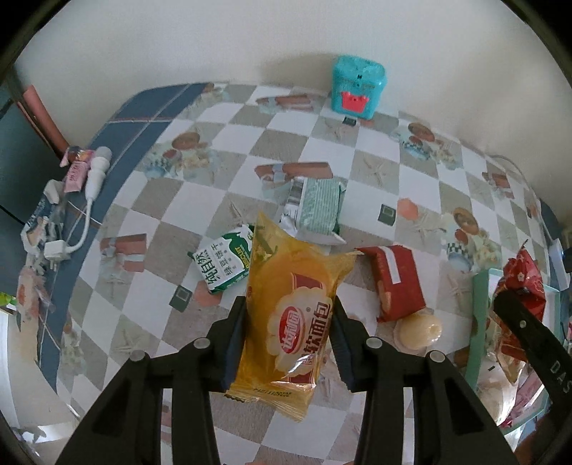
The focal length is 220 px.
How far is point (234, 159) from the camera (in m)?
0.271
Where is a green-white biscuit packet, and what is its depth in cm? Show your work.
Pixel: (225, 264)
Endpoints: (219, 236), (242, 278)
Size in pixels = √((242 − 219)² + (278 − 236)²) = 48 px
Real size ≈ 4.5 cm
Distance = focal length × real size ÷ size in pixels = 220 × 4.5 ÷ 48 = 20.6 cm
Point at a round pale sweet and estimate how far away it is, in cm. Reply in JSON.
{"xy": [420, 331], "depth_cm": 15.6}
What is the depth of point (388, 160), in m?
0.266
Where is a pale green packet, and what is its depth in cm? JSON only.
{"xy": [318, 207], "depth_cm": 20.9}
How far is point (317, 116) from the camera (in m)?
0.304
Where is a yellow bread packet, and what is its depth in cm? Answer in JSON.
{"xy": [293, 315], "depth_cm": 9.0}
